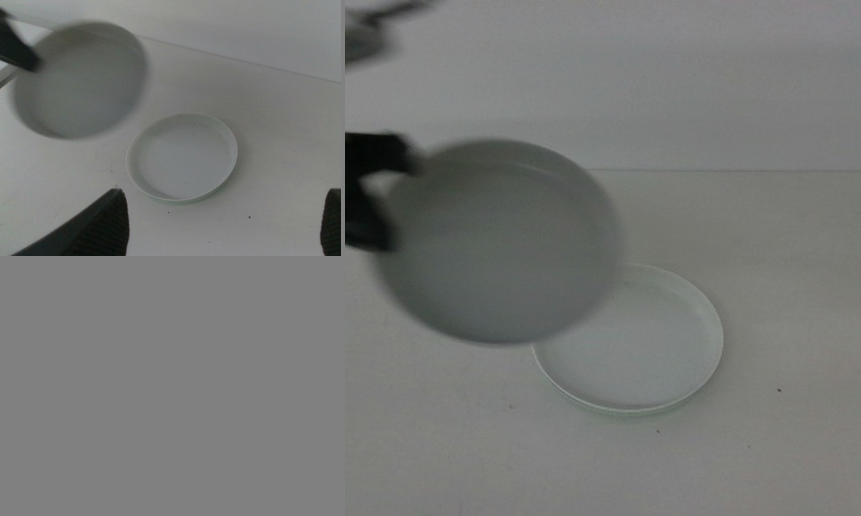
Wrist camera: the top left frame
Work out how far left or right the held bowl at (77, 79) is from the claw. Roughly is fine.
Answer: Left by 18 centimetres.
To grab the white bowl at (183, 156), do I steer left or right?
Answer: Left.
Along the approach direction, how far must the gripper still advance to reach the white bowl at (183, 156)? Roughly is fine.
Answer: Roughly 40 centimetres.
By how much should the gripper move forward to bring its tips level with the held bowl at (77, 79)? Roughly is fine.
Answer: Roughly 33 centimetres.
